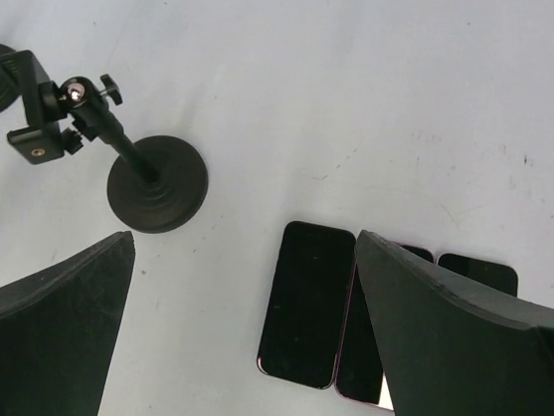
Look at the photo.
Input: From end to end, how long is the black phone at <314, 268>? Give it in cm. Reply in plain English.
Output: Roughly 14.6cm.
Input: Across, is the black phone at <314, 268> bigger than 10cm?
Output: no
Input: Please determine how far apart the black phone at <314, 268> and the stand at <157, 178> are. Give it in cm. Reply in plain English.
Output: Around 18.7cm, point to point.
